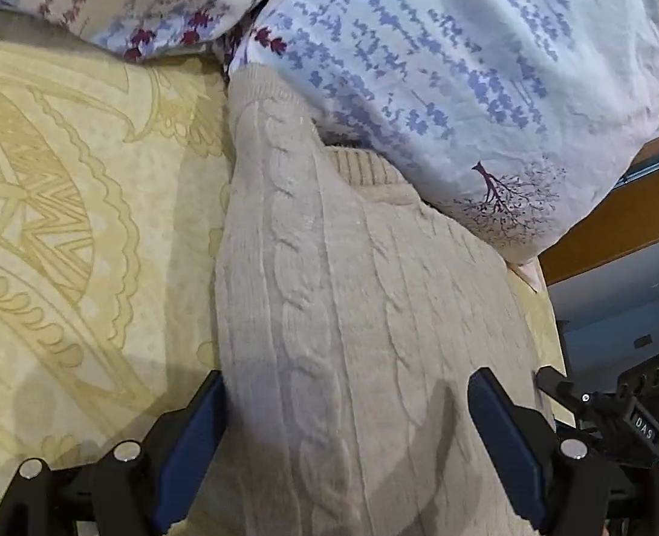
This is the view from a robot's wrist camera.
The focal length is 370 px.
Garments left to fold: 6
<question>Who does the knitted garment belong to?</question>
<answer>The photo can't tell me who owns it.</answer>
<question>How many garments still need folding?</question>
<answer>There are 6 garments left to fold.</answer>
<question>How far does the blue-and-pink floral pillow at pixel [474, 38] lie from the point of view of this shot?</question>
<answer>0.157 m</answer>
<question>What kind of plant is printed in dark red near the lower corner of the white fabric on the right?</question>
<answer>It's a small tree with spreading branches.</answer>
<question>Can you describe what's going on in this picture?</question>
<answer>A black gripper with dark blue pads is positioned over a beige knitted garment lying on a yellow patterned cover, with floral-print bedding behind it.</answer>
